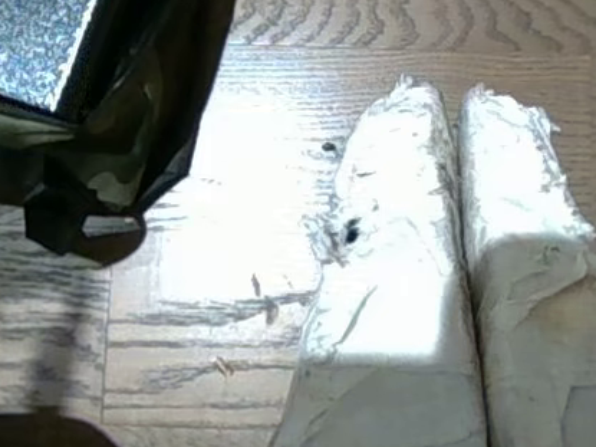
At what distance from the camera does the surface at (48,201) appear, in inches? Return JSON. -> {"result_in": 23.4}
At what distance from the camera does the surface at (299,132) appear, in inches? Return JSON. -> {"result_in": 25.3}
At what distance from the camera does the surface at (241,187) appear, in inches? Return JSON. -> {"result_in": 25.3}
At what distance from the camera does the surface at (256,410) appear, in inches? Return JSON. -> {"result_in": 24.8}
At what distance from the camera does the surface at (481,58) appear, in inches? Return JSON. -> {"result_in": 25.0}
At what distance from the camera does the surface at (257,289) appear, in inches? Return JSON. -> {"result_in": 25.0}
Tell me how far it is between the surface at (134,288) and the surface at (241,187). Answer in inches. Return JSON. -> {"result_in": 3.9}
